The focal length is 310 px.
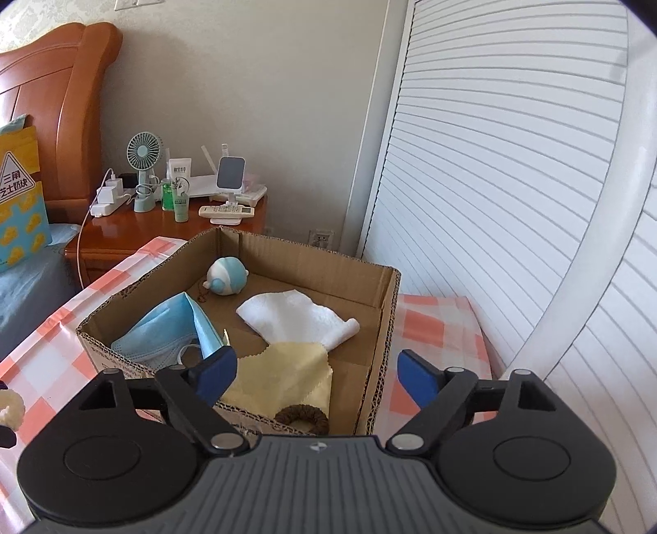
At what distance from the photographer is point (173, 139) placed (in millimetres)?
775

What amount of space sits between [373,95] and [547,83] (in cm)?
61.3

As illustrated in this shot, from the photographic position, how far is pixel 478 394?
8.7cm

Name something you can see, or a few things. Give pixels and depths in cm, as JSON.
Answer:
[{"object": "round blue-white plush", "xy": [227, 276], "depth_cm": 33.7}, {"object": "white cloth", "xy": [300, 316], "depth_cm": 33.5}, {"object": "fan", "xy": [144, 164], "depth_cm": 63.9}, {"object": "yellow cloth", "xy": [288, 374], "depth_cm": 26.1}, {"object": "blue face mask", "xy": [164, 333], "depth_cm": 25.2}, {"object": "brown scrunchie", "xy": [303, 417], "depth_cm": 23.1}]

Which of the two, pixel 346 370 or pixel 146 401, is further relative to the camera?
pixel 346 370

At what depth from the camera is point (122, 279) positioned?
1.230 feet

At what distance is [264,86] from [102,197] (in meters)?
0.536

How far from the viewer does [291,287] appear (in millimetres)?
401

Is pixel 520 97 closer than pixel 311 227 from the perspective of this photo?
Yes

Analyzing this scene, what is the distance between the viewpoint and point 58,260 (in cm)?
51.0

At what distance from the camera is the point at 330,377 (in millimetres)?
269

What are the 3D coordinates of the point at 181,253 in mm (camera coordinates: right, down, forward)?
(-163, -33, 332)

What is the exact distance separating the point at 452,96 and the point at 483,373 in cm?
49.8

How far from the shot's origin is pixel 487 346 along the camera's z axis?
15.56 inches

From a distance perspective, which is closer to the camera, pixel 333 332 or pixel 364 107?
pixel 333 332

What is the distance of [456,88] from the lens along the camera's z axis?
45.7 centimetres

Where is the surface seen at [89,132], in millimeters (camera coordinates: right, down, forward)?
(-608, -392, 560)

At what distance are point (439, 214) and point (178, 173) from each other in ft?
1.829
